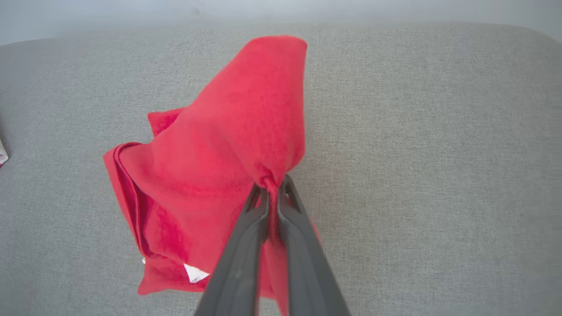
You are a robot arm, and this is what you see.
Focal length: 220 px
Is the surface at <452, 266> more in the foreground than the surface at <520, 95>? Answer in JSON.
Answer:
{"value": true}
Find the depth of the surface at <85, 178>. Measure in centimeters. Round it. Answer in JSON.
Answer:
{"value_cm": 23}
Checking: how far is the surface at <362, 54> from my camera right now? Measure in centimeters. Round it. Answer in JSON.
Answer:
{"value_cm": 25}
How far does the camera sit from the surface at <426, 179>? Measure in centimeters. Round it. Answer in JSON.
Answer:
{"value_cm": 20}
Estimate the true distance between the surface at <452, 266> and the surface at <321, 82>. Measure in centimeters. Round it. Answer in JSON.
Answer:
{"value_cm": 21}
